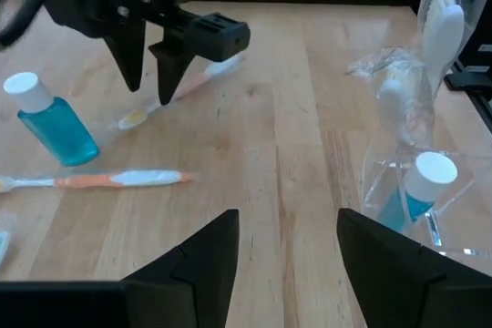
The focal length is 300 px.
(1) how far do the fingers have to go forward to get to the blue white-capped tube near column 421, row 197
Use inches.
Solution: 2.3in
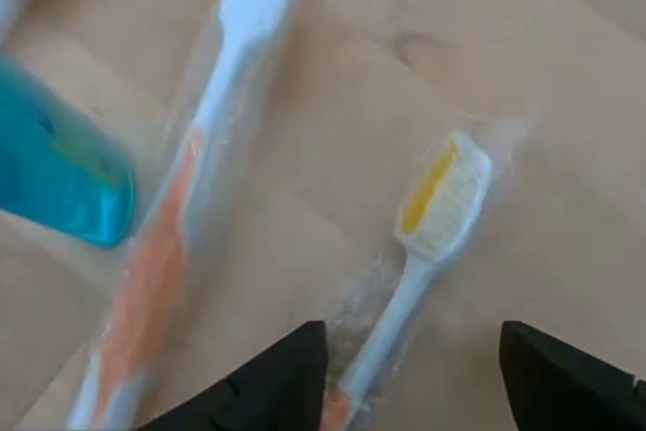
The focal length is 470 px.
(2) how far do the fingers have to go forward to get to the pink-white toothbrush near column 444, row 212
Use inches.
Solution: 0.6in
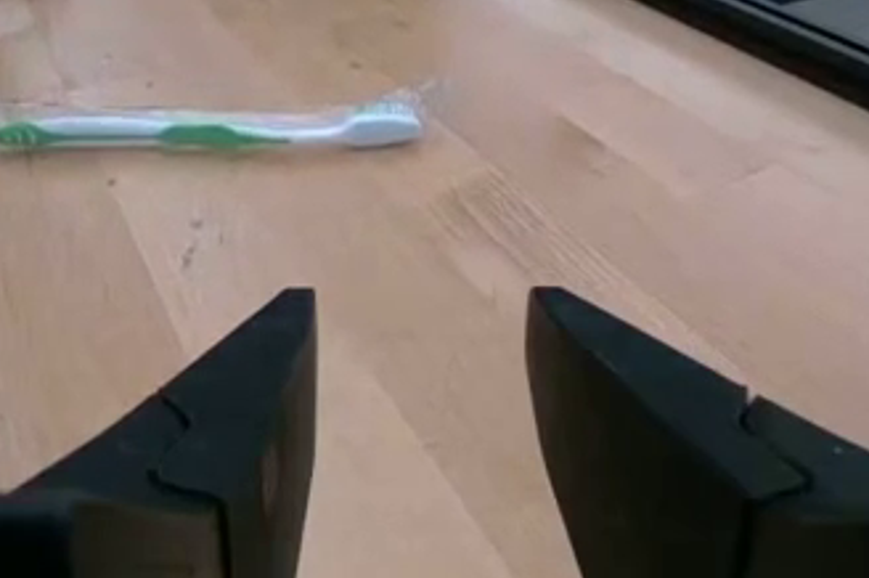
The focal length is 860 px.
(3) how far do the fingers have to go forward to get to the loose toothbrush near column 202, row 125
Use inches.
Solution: 10.0in
